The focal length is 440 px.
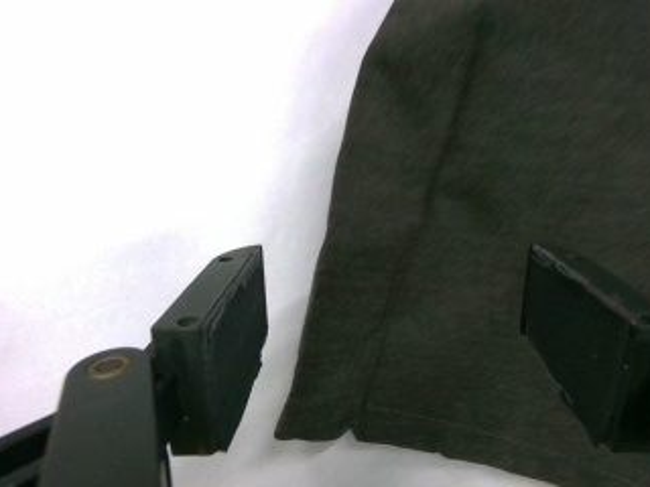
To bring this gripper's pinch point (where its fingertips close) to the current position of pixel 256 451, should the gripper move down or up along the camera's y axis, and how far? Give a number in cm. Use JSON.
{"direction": "down", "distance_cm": 5.4}

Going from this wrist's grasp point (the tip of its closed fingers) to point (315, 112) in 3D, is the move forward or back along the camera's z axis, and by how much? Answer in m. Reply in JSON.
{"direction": "forward", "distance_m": 0.052}

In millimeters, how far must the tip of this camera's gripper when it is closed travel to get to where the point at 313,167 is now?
62

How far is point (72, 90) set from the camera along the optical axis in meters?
0.156

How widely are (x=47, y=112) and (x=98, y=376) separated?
122 millimetres

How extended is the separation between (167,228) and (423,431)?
0.336 ft

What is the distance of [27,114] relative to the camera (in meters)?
0.152

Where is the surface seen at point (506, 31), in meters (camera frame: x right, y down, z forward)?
(0.067, -0.078, 0.156)

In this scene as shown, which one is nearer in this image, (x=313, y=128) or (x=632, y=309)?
(x=632, y=309)

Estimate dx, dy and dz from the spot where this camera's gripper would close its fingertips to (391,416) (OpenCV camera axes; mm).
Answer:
(1, 44, 18)

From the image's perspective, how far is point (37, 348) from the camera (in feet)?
0.441

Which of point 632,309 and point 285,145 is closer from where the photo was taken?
point 632,309

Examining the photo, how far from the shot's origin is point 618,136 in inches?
6.11

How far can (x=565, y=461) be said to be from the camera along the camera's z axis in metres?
0.137

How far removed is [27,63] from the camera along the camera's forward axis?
157mm

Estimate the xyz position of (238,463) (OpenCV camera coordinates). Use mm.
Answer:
(-25, 65, 131)

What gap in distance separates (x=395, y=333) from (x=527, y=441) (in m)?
0.054

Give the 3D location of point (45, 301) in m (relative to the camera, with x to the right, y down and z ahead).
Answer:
(-0.083, 0.017, 0.138)

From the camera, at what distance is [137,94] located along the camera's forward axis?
0.158 m

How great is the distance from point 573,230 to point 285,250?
105 mm

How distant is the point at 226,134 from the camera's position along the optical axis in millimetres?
158

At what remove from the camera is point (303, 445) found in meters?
0.135

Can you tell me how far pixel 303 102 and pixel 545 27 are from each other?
0.094 m

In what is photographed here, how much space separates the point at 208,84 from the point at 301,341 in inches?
3.91
